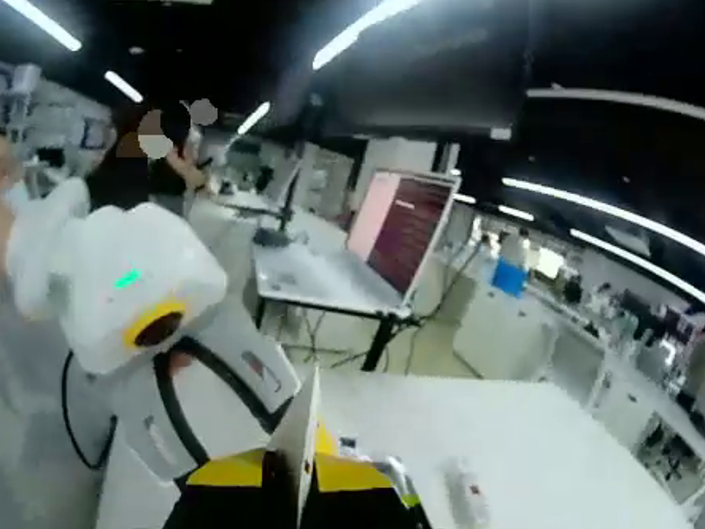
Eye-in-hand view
the depth at point (x=547, y=132)?
[A] 7.8 metres [B] 5.1 metres [C] 3.4 metres
[C] 3.4 metres
the depth at point (x=432, y=277)?
[A] 5.6 metres [B] 2.3 metres [C] 3.6 metres [D] 1.5 metres
[C] 3.6 metres
the depth at point (x=337, y=172)?
[A] 2.6 metres [B] 5.2 metres [C] 10.5 metres
[B] 5.2 metres
the depth at point (x=450, y=436)?
[A] 1.0 metres [B] 0.5 metres
[B] 0.5 metres
the depth at point (x=359, y=308)?
[A] 0.8 metres [B] 2.0 metres [C] 1.3 metres [D] 0.5 metres
[D] 0.5 metres
the depth at point (x=99, y=369)? No need to be exact.
0.1 metres
